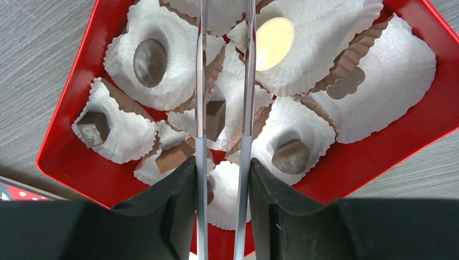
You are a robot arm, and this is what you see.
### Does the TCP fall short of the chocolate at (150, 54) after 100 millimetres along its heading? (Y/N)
N

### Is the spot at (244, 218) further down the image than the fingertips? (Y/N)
Y

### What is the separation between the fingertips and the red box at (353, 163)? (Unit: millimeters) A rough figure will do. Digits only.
103

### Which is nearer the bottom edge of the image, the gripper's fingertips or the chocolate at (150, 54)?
the gripper's fingertips

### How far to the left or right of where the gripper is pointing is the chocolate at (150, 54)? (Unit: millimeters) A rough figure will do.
left 53

